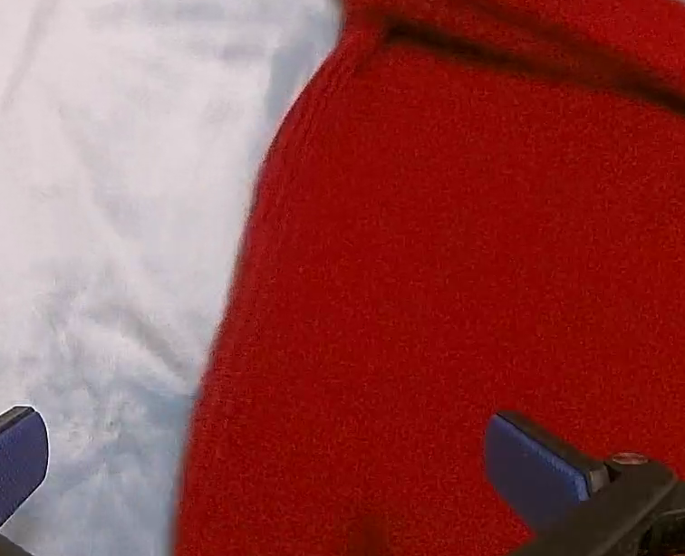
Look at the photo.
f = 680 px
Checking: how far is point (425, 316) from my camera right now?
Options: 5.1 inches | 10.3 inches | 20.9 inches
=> 10.3 inches
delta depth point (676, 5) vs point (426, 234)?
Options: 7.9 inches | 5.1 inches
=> 7.9 inches
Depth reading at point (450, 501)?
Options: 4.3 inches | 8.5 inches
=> 8.5 inches
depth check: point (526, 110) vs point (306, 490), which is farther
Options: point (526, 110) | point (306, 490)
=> point (526, 110)
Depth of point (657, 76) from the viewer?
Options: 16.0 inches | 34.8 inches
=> 16.0 inches
